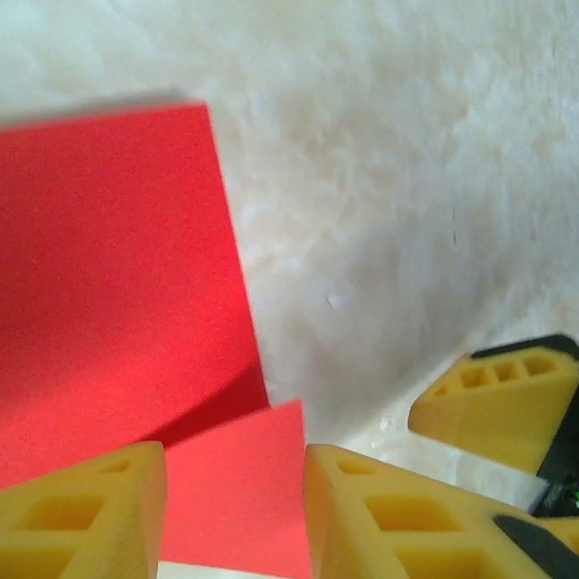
> Is the red paper at (65, 256) on the left or right of the gripper as seen in the photo?
left
> The red paper at (65, 256): how far in front of the fingers, along the direction the hand points?
approx. 0.06 m
